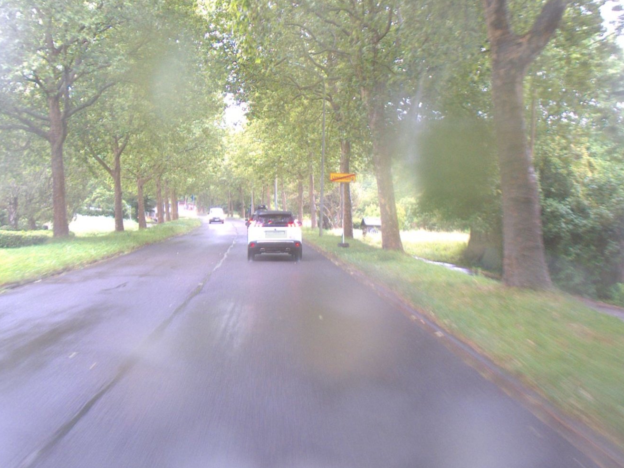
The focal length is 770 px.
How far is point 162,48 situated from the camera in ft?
115

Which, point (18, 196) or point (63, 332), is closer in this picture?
point (63, 332)

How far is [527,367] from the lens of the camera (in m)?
7.27

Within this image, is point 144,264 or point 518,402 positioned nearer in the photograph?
point 518,402

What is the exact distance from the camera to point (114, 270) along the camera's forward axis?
20.5m

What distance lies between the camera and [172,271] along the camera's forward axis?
19971mm

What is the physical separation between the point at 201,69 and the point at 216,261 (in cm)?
1187

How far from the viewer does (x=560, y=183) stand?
92.1 feet

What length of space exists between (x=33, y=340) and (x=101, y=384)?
102 inches

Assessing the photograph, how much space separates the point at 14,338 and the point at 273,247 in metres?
14.6

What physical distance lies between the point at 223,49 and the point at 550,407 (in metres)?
28.3

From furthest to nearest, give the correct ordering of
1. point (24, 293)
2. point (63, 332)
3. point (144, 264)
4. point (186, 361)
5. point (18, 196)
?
1. point (18, 196)
2. point (144, 264)
3. point (24, 293)
4. point (63, 332)
5. point (186, 361)

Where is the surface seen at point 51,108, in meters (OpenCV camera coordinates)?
(-11.94, -5.49, 34.85)

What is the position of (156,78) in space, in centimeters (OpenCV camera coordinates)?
(-754, -721, 3690)

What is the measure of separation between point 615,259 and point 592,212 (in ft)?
5.07

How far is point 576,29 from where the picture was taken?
723 inches

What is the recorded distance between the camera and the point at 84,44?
1322 inches

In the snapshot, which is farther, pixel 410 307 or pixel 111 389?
pixel 410 307

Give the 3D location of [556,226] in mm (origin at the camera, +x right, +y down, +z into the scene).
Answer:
(8541, -256, 26963)

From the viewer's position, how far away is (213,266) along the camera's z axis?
21.9 m

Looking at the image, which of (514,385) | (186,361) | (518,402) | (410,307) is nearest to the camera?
(518,402)

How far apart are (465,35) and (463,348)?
12.8 metres

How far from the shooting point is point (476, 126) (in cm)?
2530
